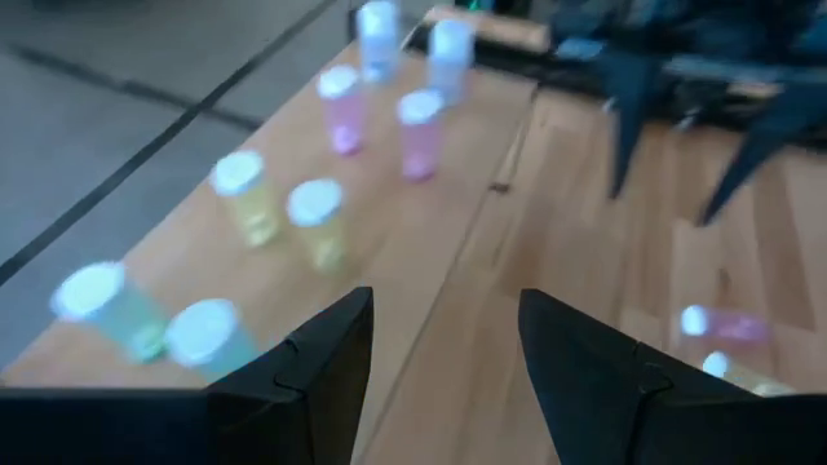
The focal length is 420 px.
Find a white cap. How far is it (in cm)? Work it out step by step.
Location: (314, 200)
Edges: (288, 208), (342, 197)
Apparent span = √((342 − 288)² + (208 − 197)²) = 55 px
Physical span ≈ 2.8 cm
Distance from the camera = focal length × physical span ÷ apparent span = 420 × 2.8 ÷ 55 = 21.4 cm
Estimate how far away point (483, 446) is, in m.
0.33
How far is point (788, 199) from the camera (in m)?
0.50
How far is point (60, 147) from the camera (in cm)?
169.9
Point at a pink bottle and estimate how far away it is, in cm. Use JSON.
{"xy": [418, 110], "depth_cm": 27.0}
